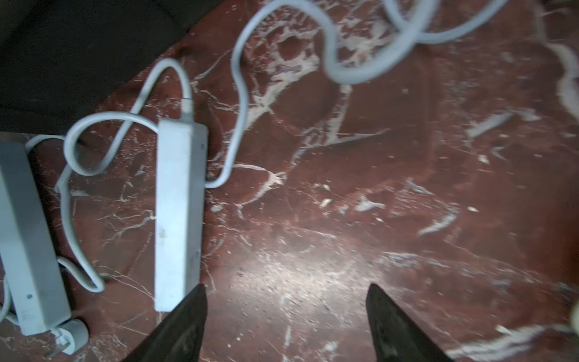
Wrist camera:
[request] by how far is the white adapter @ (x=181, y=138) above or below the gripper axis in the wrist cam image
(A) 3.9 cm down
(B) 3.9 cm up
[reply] (B) 3.9 cm up
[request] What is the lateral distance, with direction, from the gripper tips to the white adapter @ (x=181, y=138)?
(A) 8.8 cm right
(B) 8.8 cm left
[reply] (B) 8.8 cm left
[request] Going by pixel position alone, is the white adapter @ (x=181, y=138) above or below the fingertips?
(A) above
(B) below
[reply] (A) above
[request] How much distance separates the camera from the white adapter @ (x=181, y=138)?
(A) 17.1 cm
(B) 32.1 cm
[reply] (A) 17.1 cm
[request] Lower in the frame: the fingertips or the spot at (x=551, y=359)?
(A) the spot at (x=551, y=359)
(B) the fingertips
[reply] (A) the spot at (x=551, y=359)
